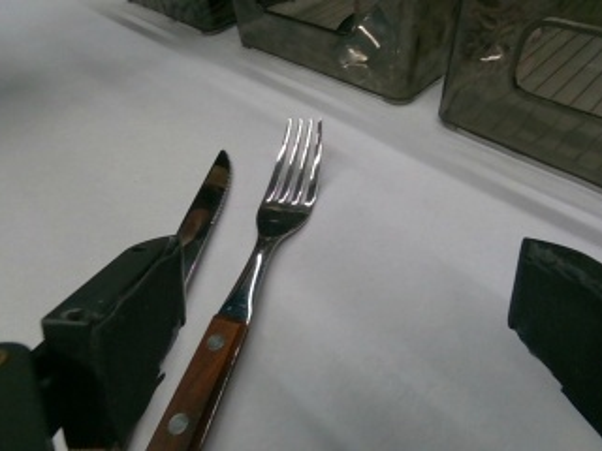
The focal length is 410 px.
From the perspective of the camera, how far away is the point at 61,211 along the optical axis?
0.663 ft

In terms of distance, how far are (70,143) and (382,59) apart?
7.36 inches

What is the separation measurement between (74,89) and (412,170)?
24.3 cm

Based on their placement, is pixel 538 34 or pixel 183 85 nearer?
pixel 538 34

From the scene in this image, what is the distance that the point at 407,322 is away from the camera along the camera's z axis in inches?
5.66

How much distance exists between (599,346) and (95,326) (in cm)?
8.2

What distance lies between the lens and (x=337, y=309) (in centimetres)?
15.0

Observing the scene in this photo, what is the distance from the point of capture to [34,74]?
0.313 m

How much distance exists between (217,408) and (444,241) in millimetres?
106

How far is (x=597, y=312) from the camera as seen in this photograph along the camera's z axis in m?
0.069

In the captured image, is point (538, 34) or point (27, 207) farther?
point (27, 207)

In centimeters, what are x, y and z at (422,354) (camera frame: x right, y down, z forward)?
(4.0, 4.3, 13.5)

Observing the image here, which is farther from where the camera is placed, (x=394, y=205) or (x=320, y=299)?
(x=394, y=205)

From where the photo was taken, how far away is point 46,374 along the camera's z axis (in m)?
0.062

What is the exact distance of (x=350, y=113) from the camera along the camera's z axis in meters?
0.233

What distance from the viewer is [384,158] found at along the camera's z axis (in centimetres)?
20.4

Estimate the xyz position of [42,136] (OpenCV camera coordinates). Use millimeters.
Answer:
(-159, -55, 251)
